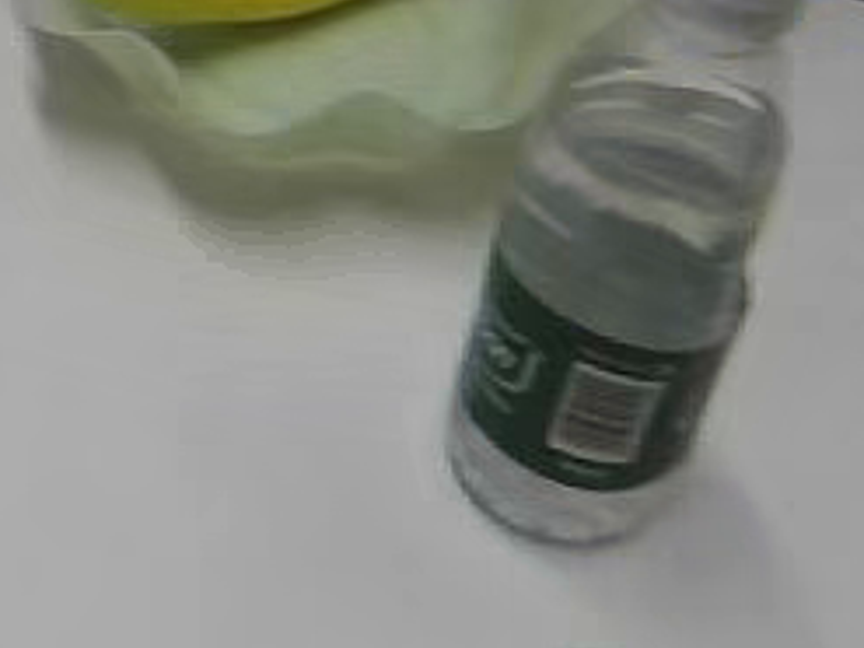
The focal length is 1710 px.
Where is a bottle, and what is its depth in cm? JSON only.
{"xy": [610, 316], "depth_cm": 37.7}
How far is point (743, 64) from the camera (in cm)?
34.8
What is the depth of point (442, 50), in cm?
57.6
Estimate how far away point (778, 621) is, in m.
0.43
